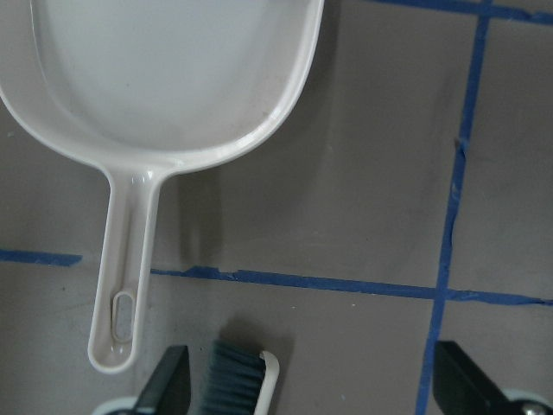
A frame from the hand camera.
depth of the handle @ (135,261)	27.2 centimeters
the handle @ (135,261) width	3.1 centimeters
